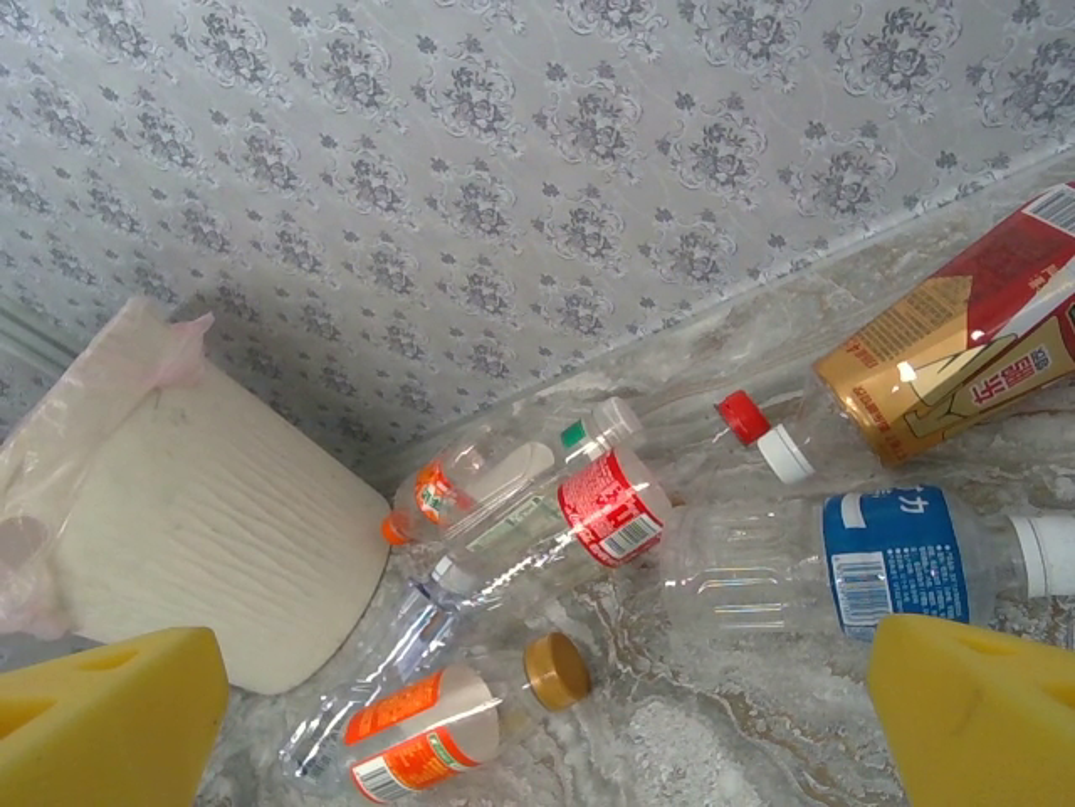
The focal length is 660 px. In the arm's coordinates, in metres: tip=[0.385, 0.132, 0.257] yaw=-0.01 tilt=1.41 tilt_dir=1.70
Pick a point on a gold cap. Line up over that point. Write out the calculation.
Gold cap: pixel (558, 669)
Where the gripper would land: below the image
Error right in the image ≈ -0.153 m
Error up in the image ≈ 0.143 m
Image right, in the arm's axes = (cos(yaw), sin(yaw)) = (cos(-0.01), sin(-0.01)) = (1.000, -0.010)
Image up, in the arm's axes = (-sin(yaw), cos(yaw)) = (0.010, 1.000)
Move = error right × image right + error up × image up = -0.153 × (1.000, -0.010) + 0.143 × (0.010, 1.000) = (-0.152, 0.145) m
Goal = tip + move = (0.385, 0.132) + (-0.152, 0.145) = (0.233, 0.277) m
Distance to move = √((-0.152)² + 0.145²) = 0.210 m
Lined up before the move (within 0.02 m)? 0.210 ≥ 0.02, so no
